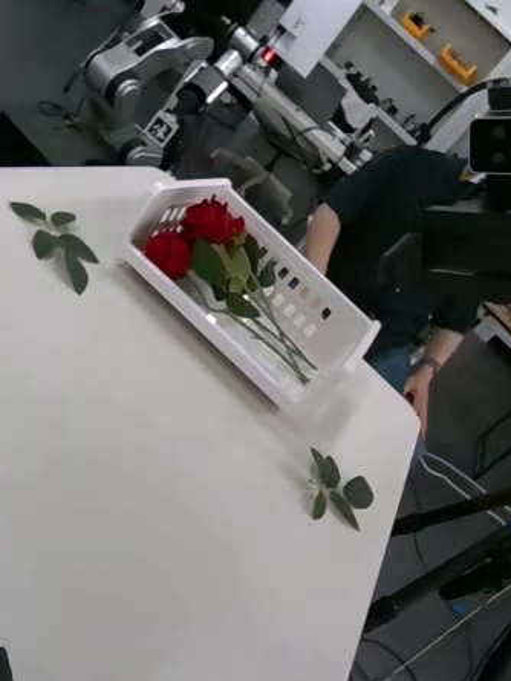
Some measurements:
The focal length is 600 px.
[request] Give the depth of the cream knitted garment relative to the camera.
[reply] This image doesn't seem to have a cream knitted garment in it.
[request] How much distance lies between the spot at pixel (288, 372) and the red flowers at (205, 237), point to point?
[reply] Around 23.8 cm.
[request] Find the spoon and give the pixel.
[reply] I can't see the spoon here.
